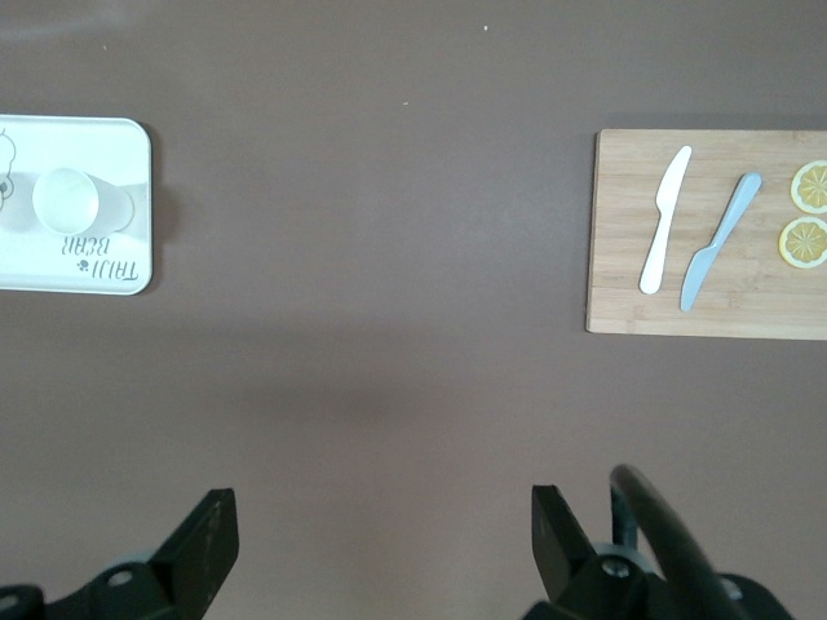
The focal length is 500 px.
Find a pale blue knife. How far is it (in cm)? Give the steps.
Pixel: (747, 186)
Opposite edges: (680, 303), (754, 173)
Apparent size = √((754 - 680)² + (303 - 173)²) = 150 px
True size ≈ 16.7 cm
Distance = focal length · true size / apparent size = 500 · 16.7 / 150 = 55.7 cm
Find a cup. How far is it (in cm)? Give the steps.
Pixel: (75, 203)
Opposite edges: (83, 173), (83, 233)
Apparent size = 233 - 173 = 60 px
True size ≈ 7.1 cm
Distance = focal length · true size / apparent size = 500 · 7.1 / 60 = 59.2 cm
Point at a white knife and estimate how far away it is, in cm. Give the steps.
Pixel: (673, 177)
Opposite edges: (646, 293), (679, 151)
Apparent size = √((679 - 646)² + (293 - 151)²) = 146 px
True size ≈ 16.7 cm
Distance = focal length · true size / apparent size = 500 · 16.7 / 146 = 57.2 cm
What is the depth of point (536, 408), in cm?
62.6
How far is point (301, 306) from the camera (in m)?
0.63
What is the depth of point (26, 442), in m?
0.68
